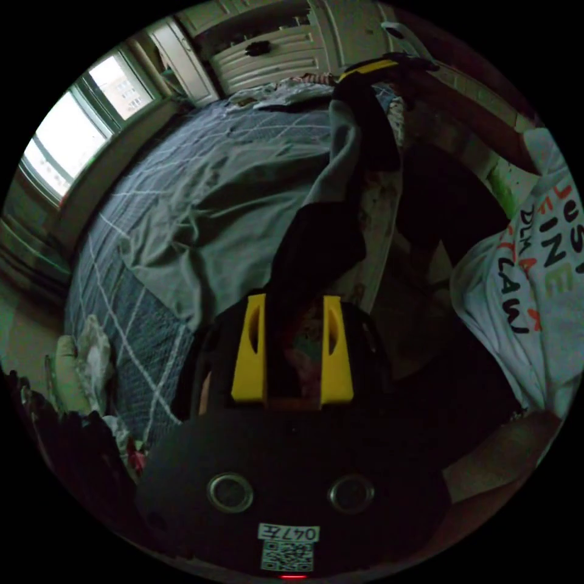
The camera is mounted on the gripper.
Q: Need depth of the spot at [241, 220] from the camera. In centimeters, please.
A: Maybe 27.6 cm.
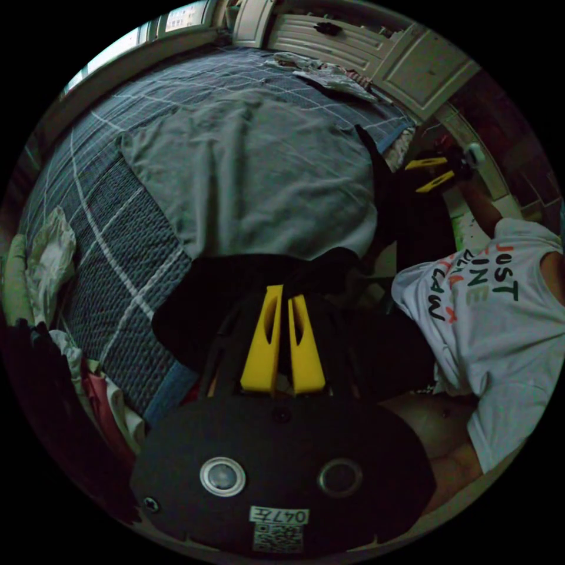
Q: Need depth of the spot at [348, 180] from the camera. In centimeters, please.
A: Maybe 31.2 cm.
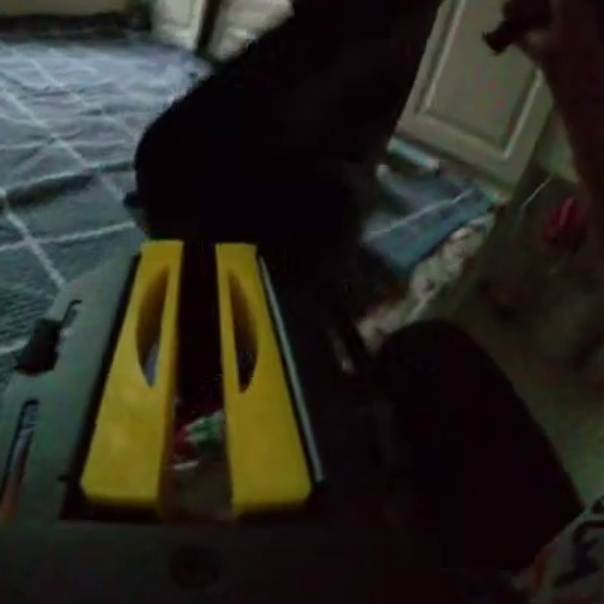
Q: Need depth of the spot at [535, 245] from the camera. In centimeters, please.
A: Maybe 151.1 cm.
